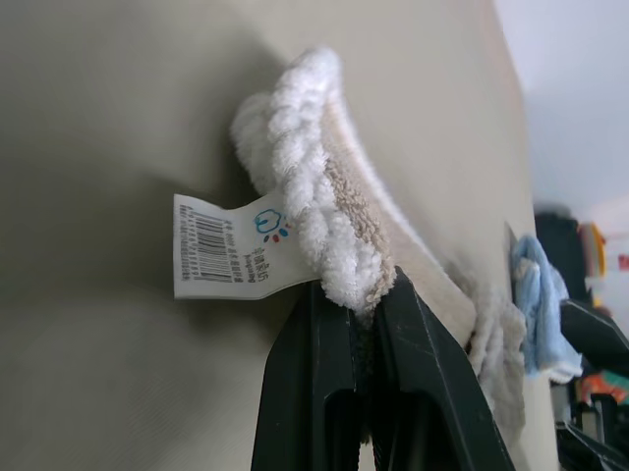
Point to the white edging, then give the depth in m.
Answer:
[314, 195], 0.084 m

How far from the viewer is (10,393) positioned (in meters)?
0.063

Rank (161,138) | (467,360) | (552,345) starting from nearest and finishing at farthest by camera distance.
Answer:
(467,360) → (161,138) → (552,345)

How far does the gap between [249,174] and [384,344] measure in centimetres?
6.3

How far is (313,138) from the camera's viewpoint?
0.096 meters

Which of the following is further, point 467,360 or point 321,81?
point 321,81

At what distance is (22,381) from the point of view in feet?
0.211

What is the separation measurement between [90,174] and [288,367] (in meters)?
0.055

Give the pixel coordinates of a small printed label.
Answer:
(220, 245)

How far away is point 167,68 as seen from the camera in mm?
94

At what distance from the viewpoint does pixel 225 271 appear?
3.54 inches

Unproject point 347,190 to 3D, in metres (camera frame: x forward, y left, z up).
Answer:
(0.087, -0.007, 0.010)

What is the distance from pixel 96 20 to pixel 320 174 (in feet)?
0.191

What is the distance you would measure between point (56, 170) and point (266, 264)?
0.153 feet

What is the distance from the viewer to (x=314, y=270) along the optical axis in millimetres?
76

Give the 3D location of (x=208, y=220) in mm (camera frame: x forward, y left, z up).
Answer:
(94, 26, 4)

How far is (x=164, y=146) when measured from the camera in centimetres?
9.0

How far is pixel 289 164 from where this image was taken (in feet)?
0.286
